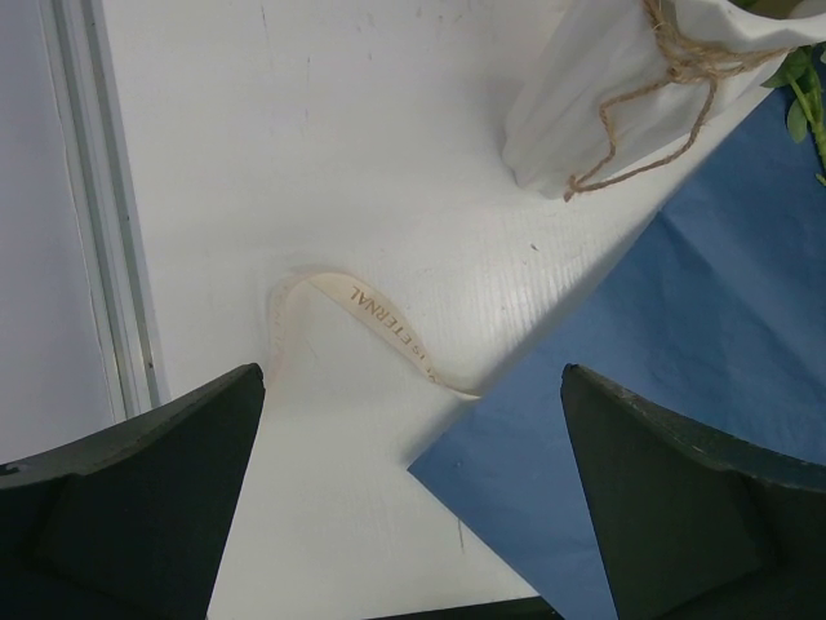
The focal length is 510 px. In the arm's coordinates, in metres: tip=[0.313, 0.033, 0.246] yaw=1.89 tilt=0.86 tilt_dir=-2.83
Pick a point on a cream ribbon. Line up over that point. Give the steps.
Cream ribbon: at (345, 289)
Where the gripper would land: (410, 333)
Offset right in the picture: about -0.048 m
Offset up in the picture: about 0.033 m
Picture right, in the arm's axes = (cos(yaw), sin(yaw)) = (cos(1.89), sin(1.89)) = (-0.314, 0.949)
Picture up, in the arm's axes = (-sin(yaw), cos(yaw)) = (-0.949, -0.314)
Move = offset right * picture right + offset up * picture up = -0.048 * (-0.314, 0.949) + 0.033 * (-0.949, -0.314) = (-0.016, -0.056) m
Target = tip + move = (0.313, 0.033) + (-0.016, -0.056) = (0.297, -0.023) m
Distance to move = sqrt((-0.016)^2 + (-0.056)^2) = 0.058 m
Already lined up (within 0.02 m)? 0.058 >= 0.02, so no
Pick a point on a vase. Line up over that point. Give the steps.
Vase: at (600, 57)
Where the gripper would land: (410, 333)
Offset right in the picture: about 0.071 m
Offset up in the picture: about 0.114 m
Picture right, in the arm's axes = (cos(yaw), sin(yaw)) = (cos(1.89), sin(1.89)) = (-0.314, 0.949)
Picture up, in the arm's axes = (-sin(yaw), cos(yaw)) = (-0.949, -0.314)
Move = offset right * picture right + offset up * picture up = 0.071 * (-0.314, 0.949) + 0.114 * (-0.949, -0.314) = (-0.130, 0.032) m
Target = tip + move = (0.313, 0.033) + (-0.130, 0.032) = (0.183, 0.065) m
Distance to move = sqrt((-0.130)^2 + 0.032^2) = 0.134 m
Already lined up (within 0.02 m)? 0.134 >= 0.02, so no
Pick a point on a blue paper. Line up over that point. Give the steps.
Blue paper: at (706, 322)
Where the gripper would land: (410, 333)
Offset right in the picture: about 0.221 m
Offset up in the picture: about 0.009 m
Picture right, in the arm's axes = (cos(yaw), sin(yaw)) = (cos(1.89), sin(1.89)) = (-0.314, 0.949)
Picture up, in the arm's axes = (-sin(yaw), cos(yaw)) = (-0.949, -0.314)
Move = offset right * picture right + offset up * picture up = 0.221 * (-0.314, 0.949) + 0.009 * (-0.949, -0.314) = (-0.078, 0.207) m
Target = tip + move = (0.313, 0.033) + (-0.078, 0.207) = (0.235, 0.240) m
Distance to move = sqrt((-0.078)^2 + 0.207^2) = 0.221 m
Already lined up (within 0.02 m)? 0.221 >= 0.02, so no
